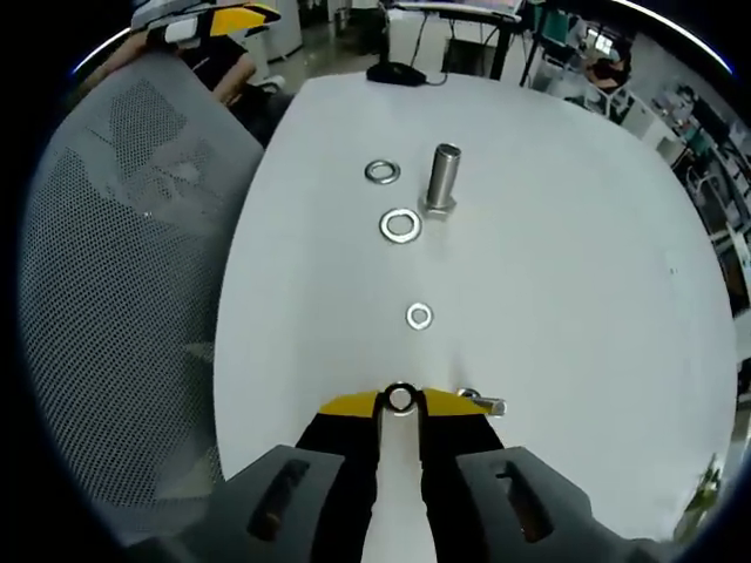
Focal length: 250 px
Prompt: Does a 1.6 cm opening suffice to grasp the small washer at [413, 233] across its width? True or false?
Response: false

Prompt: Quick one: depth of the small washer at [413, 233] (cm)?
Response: around 21 cm

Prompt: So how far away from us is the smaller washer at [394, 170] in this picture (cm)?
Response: around 24 cm

